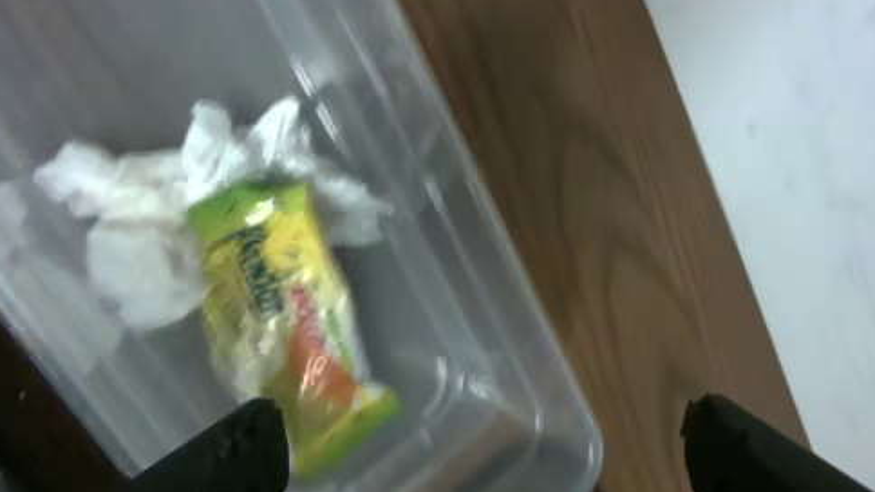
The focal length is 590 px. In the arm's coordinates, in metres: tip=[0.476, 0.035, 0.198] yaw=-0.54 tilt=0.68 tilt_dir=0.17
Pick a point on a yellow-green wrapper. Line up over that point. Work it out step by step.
Yellow-green wrapper: pixel (279, 319)
Spot straight below the gripper: (262, 290)
Gap right in the picture ≈ 0.008 m
Gap up in the picture ≈ -0.013 m
Picture right, in the arm's axes = (cos(yaw), sin(yaw)) = (cos(-0.54), sin(-0.54)) = (0.858, -0.514)
Picture up, in the arm's axes = (-sin(yaw), cos(yaw)) = (0.514, 0.858)
Move = gap right · picture right + gap up · picture up = 0.008 · (0.858, -0.514) + (-0.013) · (0.514, 0.858) = (0.000, -0.015) m
Goal = tip + move = (0.476, 0.035) + (0.000, -0.015) = (0.476, 0.020) m
Distance to move = √(0.000² + (-0.015)²) = 0.015 m
Already lined up (within 0.02 m)? 0.015 < 0.02, so yes
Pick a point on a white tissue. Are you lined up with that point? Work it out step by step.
White tissue: pixel (134, 219)
Spot straight below the gripper: (262, 290)
Gap right in the picture ≈ -0.045 m
Gap up in the picture ≈ 0.029 m
Picture right, in the arm's axes = (cos(yaw), sin(yaw)) = (cos(-0.54), sin(-0.54)) = (0.858, -0.514)
Picture up, in the arm's axes = (-sin(yaw), cos(yaw)) = (0.514, 0.858)
Move = gap right · picture right + gap up · picture up = -0.045 · (0.858, -0.514) + 0.029 · (0.514, 0.858) = (-0.024, 0.048) m
Goal = tip + move = (0.476, 0.035) + (-0.024, 0.048) = (0.452, 0.083) m
Distance to move = √((-0.024)² + 0.048²) = 0.054 m
Lined up (within 0.02 m)? 0.054 ≥ 0.02, so no
